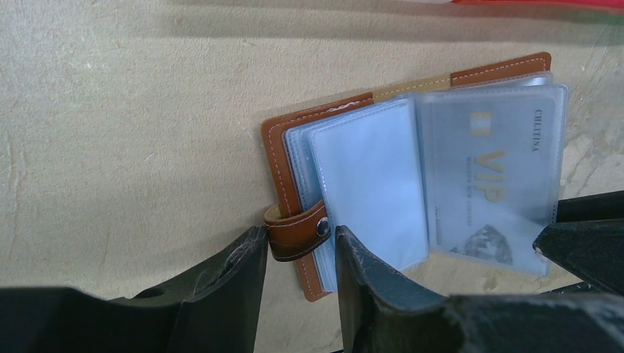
1. Next: the spot at (542, 59) or the spot at (503, 243), which is closer to the camera?
The spot at (503, 243).
2. Next: the spot at (357, 156) or the spot at (215, 293), which is closer to the camera?
The spot at (215, 293).
3. Next: the spot at (207, 286) or the spot at (372, 46), which is closer to the camera?
The spot at (207, 286).
4. Compute the depth of the spot at (209, 236) in camera coordinates.
Approx. 6.1 inches.
5. Taking depth into account, what's the distance between the spot at (215, 293) and the spot at (542, 59)?
Approx. 8.5 inches.
